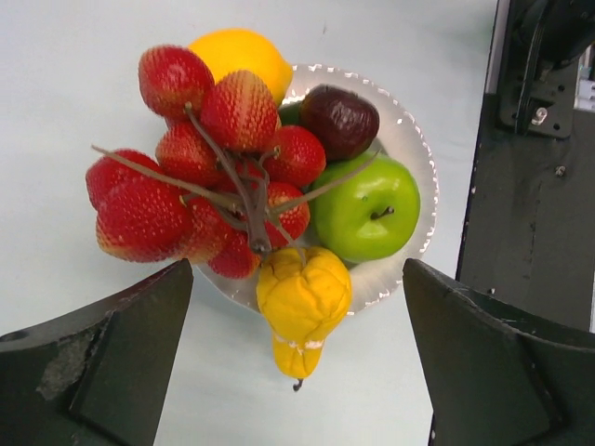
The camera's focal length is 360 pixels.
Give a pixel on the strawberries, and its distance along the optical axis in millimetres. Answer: (200,177), 166 mm
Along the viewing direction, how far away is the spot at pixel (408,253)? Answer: Approximately 277 mm.
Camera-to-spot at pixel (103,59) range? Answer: Looks like 332 mm.
